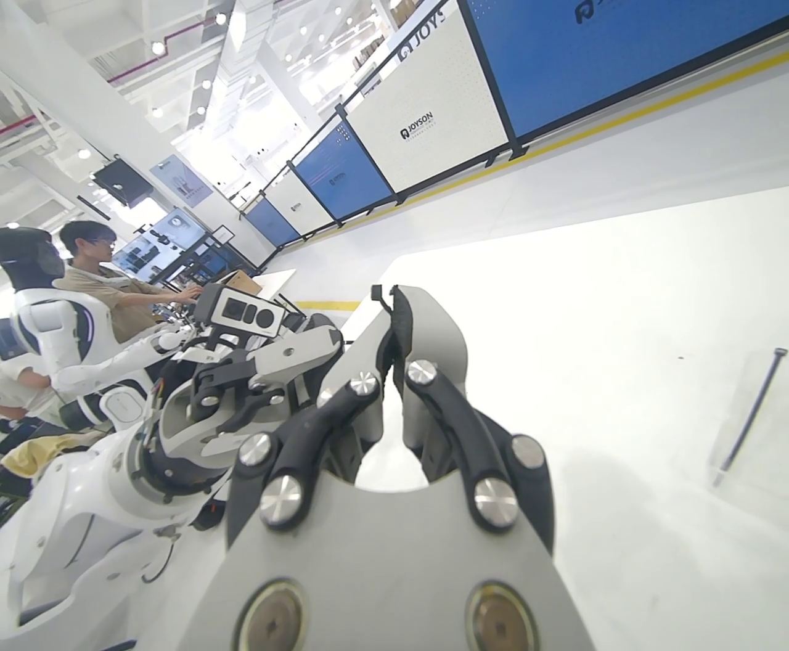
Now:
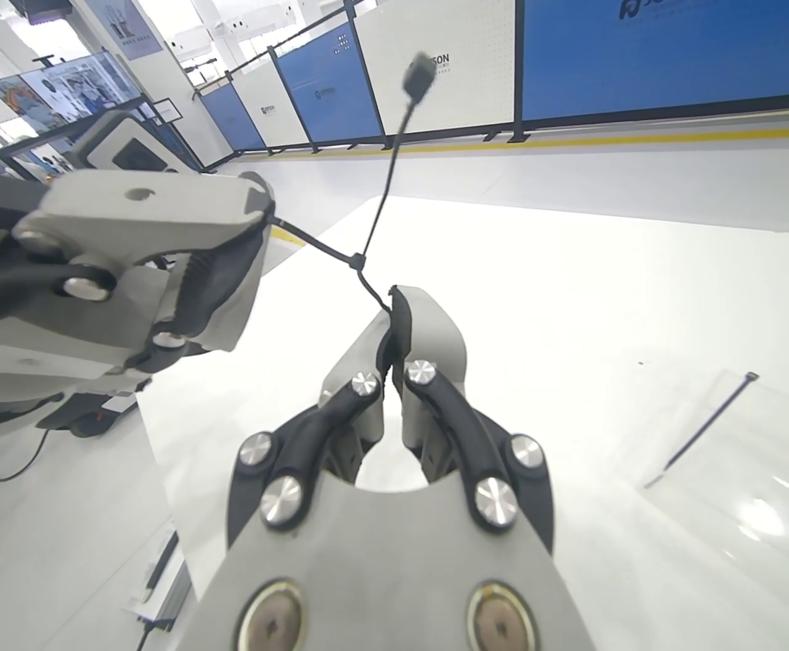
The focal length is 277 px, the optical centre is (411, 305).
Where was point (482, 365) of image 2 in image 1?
[523, 393]
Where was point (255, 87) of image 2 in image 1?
[283, 193]
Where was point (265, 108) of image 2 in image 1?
[294, 207]
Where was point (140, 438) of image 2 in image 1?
hidden
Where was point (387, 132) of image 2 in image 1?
[396, 190]
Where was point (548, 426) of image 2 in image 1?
[599, 440]
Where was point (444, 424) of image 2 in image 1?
on the gripper
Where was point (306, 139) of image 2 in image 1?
[330, 219]
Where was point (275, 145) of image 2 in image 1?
[307, 232]
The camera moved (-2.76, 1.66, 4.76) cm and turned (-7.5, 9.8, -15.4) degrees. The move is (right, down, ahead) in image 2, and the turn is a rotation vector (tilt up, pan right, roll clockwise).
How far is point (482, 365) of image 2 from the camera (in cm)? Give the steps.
Same point in image 1: (523, 393)
Lens distortion: small
With the camera's turn undone = (523, 393) rotated by (7.5, -9.8, 15.4) degrees = (448, 370)
Shift in x = 448 - 482 = -34 px
Pixels from centre = 448 - 411 = 37 px
Depth = (focal length * move right - pixels from centre * move ahead) / shift = (277 * (-2.76) - 37 * 4.76) / (-34) = (-764.52 - 176.12) / (-34) = -940.64 / (-34) = 27.7 cm
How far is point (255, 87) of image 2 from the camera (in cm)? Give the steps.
Same point in image 1: (283, 193)
Lens distortion: small
With the camera's turn undone = (283, 193) rotated by (7.5, -9.8, 15.4) degrees = (255, 92)
Shift in y = 92 - 87 = 5 px, too small to triangulate
Depth by eye ≈ 343.7 cm
